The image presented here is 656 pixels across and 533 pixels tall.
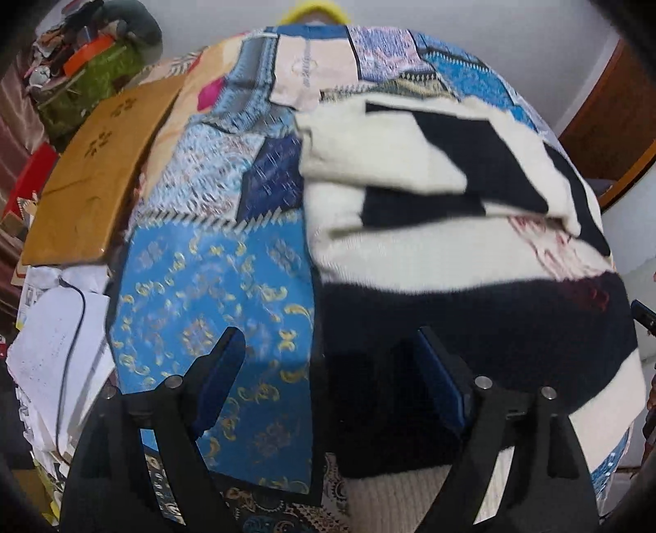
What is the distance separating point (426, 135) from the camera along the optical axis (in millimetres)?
195

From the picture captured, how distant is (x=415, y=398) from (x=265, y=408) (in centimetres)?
9.0

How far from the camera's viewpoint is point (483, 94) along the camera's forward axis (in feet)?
1.30

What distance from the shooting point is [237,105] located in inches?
12.61

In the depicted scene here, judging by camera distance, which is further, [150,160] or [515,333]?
[150,160]

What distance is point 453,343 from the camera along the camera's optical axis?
0.12 metres

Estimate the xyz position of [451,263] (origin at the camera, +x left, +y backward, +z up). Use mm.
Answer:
(-78, -148, 1)

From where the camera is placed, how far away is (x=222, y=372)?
0.08 m

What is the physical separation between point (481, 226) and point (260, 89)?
38.4cm

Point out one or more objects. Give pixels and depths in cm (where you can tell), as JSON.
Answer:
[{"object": "patchwork bedspread", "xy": [213, 287], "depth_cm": 18.7}, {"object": "brown cardboard sheet", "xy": [94, 172]}]

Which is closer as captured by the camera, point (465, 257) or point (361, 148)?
point (465, 257)

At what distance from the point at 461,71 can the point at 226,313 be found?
0.68m

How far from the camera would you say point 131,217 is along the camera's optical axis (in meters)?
0.29

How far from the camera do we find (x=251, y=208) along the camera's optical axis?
0.22m

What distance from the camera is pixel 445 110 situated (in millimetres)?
221

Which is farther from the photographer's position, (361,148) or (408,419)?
(361,148)

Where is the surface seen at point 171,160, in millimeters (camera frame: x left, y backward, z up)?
(174, -223, 116)

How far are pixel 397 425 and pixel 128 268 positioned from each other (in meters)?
0.25
